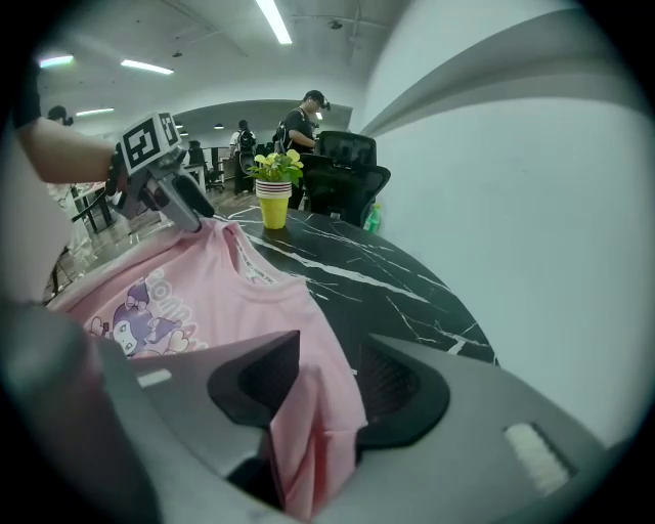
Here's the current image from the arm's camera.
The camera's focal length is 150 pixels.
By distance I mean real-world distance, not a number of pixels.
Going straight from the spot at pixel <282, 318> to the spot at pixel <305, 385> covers 7 centimetres.
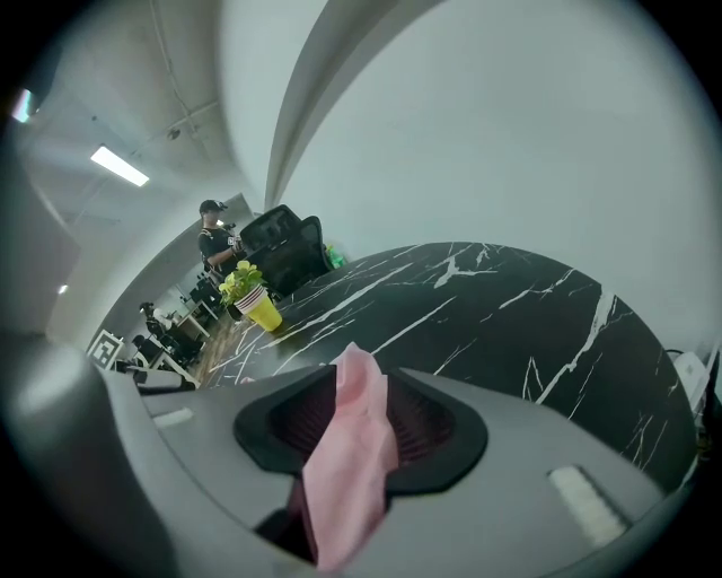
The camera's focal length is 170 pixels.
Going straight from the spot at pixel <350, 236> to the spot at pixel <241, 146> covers 197 centimetres.
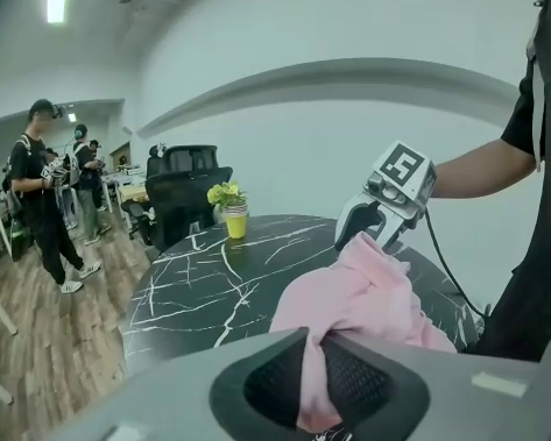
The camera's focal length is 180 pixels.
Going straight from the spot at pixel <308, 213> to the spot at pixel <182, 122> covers 187 centimetres.
